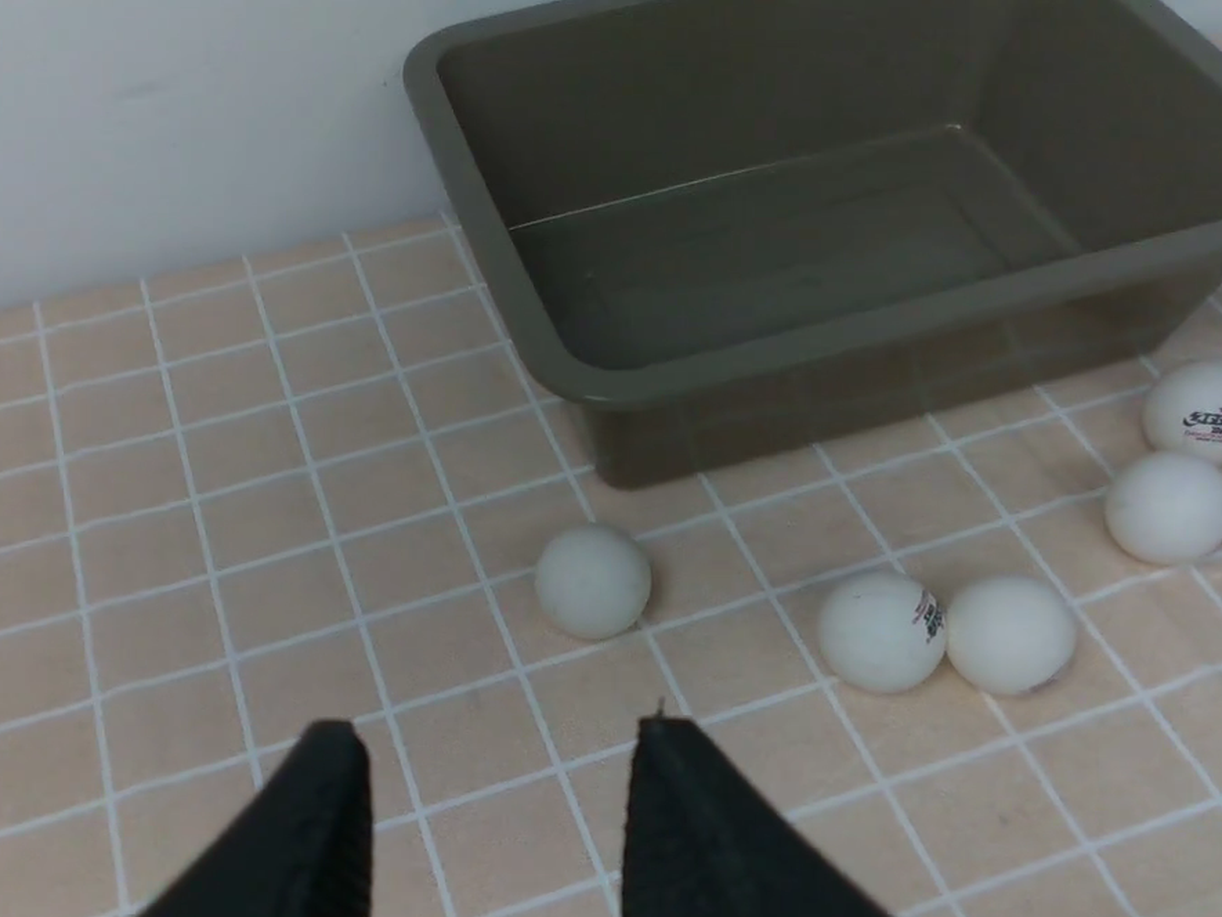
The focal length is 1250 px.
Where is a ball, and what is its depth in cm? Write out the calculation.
Position in the image: (882, 630)
Opposite edges: (819, 632), (946, 632)
Span in pixels = 946 - 819 = 127 px
Real span ≈ 3.9 cm
Distance = focal length · real span / span in pixels = 1250 · 3.9 / 127 = 38.4 cm
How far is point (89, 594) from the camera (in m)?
0.466
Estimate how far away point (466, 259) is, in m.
0.575
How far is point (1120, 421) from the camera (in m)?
0.493
